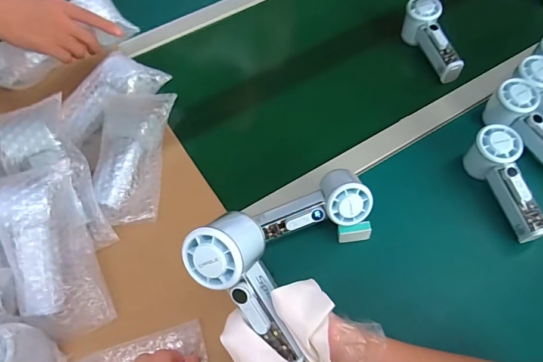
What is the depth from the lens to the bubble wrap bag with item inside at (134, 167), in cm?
52.5
